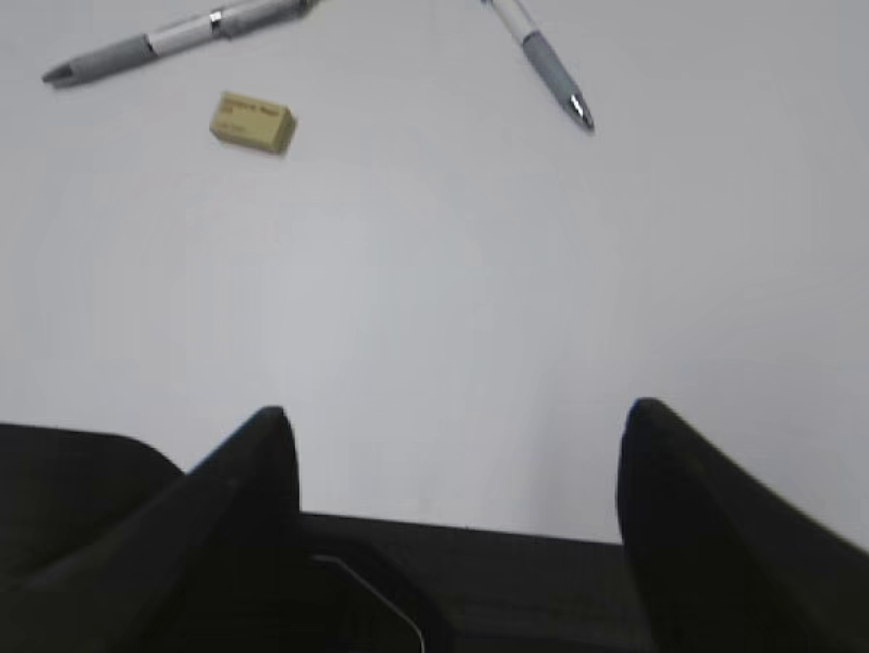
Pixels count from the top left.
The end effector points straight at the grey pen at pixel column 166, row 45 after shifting 13.8 cm left and 4.5 cm up.
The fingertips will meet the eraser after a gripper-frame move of 9.4 cm left, 1.5 cm up and 24.3 cm forward.
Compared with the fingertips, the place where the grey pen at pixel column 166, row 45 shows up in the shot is higher.
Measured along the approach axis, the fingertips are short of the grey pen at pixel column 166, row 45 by 27.6 cm.
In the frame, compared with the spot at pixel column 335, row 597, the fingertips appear higher.
